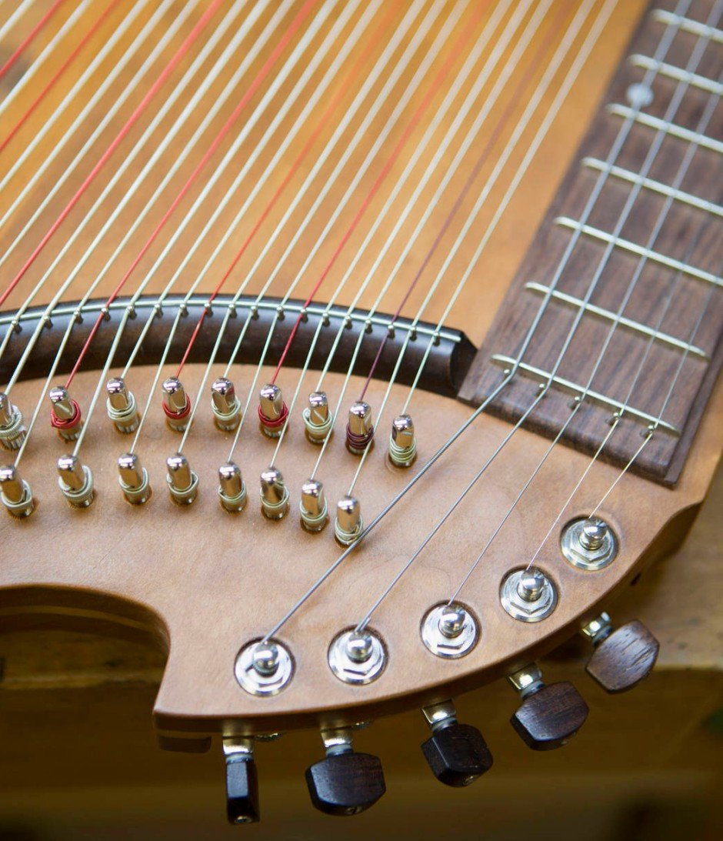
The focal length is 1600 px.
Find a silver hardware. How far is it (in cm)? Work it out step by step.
Location: (588, 544)
Edge pixels: (561, 535), (617, 552)
Size in pixels = √((617 − 561)² + (552 − 535)²) = 59 px
Physical size ≈ 1.5 cm
Distance = focal length × physical size / size in pixels = 1600 × 1.5 / 59 = 40.7 cm
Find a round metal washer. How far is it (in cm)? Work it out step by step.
Location: (448, 642)
Edge pixels: (422, 625), (476, 643)
Size in pixels = √((476 − 422)² + (643 − 625)²) = 57 px
Physical size ≈ 1.4 cm
Distance = focal length × physical size / size in pixels = 1600 × 1.4 / 57 = 39.3 cm
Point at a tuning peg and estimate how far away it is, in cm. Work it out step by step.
Location: (545, 710)
Edge pixels: (521, 669), (566, 742)
Size in pixels = √((566 − 521)² + (742 − 669)²) = 86 px
Physical size ≈ 2.1 cm
Distance = focal length × physical size / size in pixels = 1600 × 2.1 / 86 = 39.1 cm
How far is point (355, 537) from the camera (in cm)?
39.8
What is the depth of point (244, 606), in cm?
38.9
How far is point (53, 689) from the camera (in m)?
0.44
